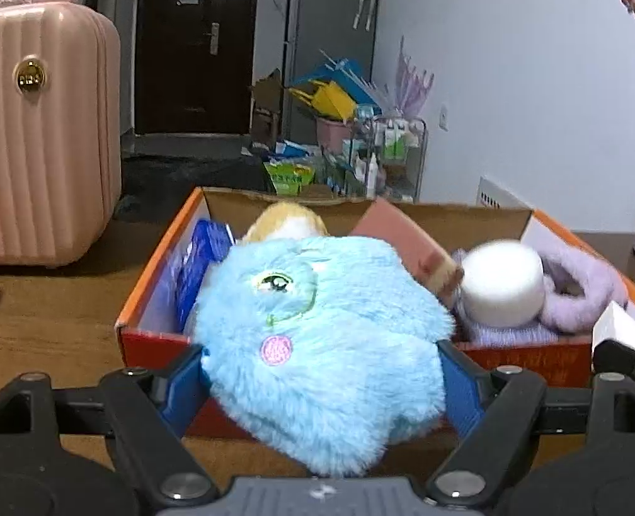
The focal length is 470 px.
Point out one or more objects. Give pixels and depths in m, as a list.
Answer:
- orange box (151, 292): 0.252 m
- fluffy blue plush (321, 342): 0.127 m
- worktop (31, 317): 0.321 m

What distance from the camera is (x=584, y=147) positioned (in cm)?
96.9

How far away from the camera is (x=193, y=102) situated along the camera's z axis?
4.409 m

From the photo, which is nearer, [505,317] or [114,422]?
[114,422]

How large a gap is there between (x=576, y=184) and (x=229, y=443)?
3.474 ft

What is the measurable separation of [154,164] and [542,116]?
1057 mm

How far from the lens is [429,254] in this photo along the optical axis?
25.7 centimetres

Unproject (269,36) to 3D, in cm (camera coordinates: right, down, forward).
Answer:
(-47.1, -214.8, 422.8)

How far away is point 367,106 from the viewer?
2222 mm

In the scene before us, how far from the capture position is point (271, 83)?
4.117m

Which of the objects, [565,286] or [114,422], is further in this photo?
[565,286]

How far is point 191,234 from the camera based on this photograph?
348mm

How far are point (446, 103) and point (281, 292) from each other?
5.895 ft

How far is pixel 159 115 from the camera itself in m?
4.415

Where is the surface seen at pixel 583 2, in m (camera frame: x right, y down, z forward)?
(0.650, -0.616, 0.892)

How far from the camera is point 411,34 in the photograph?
2109 mm

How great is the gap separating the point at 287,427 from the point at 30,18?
35.3 centimetres

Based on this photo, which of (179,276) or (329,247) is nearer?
(329,247)
